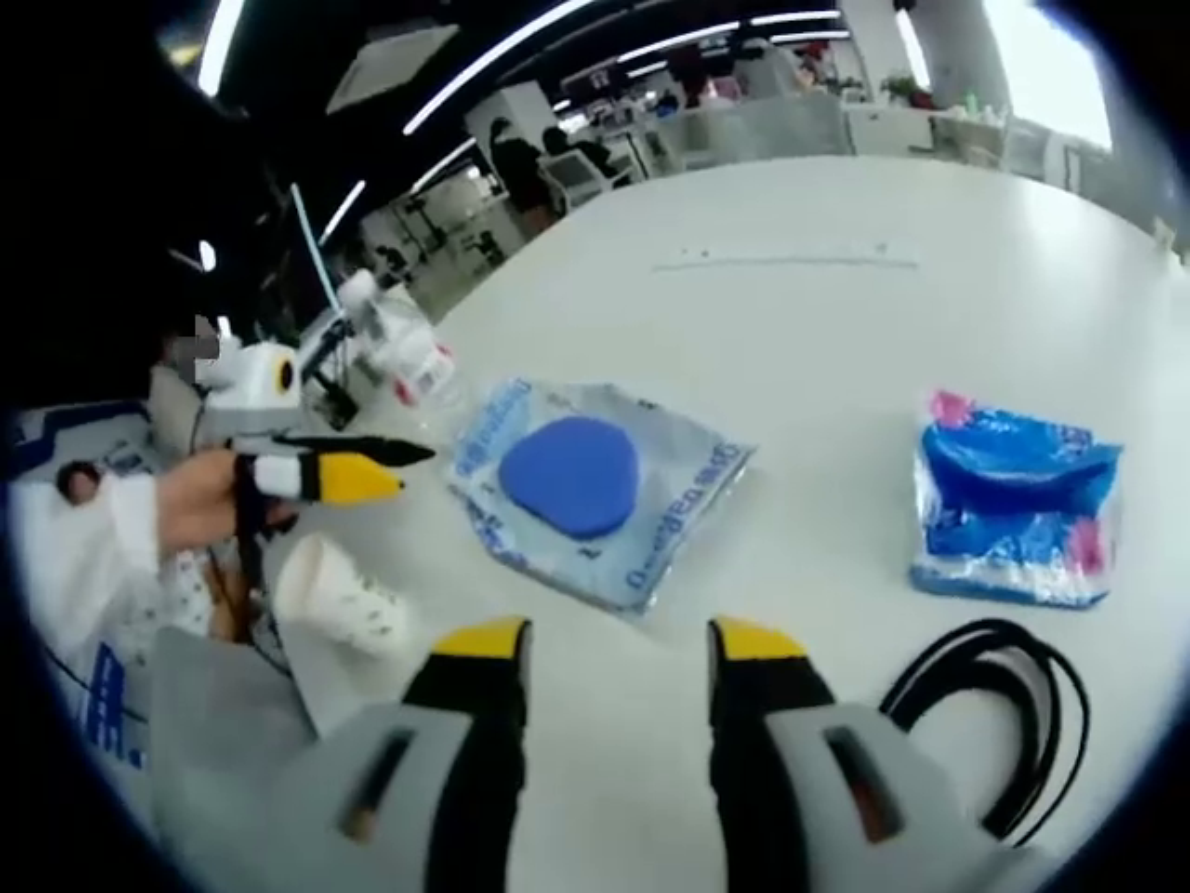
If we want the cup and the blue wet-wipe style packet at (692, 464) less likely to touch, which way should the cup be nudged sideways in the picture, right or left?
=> Left.
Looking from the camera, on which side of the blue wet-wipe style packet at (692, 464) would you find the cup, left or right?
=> Left.
